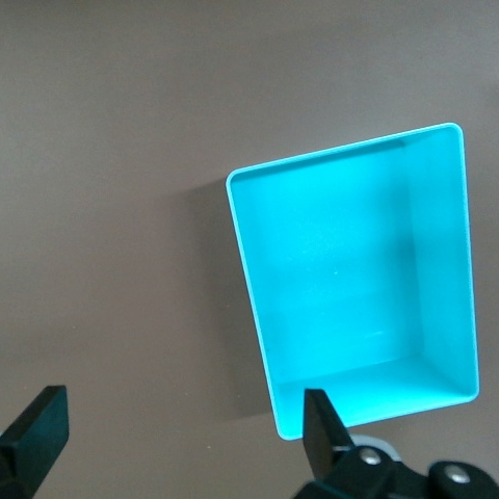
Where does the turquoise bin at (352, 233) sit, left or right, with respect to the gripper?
right
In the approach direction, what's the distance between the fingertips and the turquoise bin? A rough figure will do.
360mm
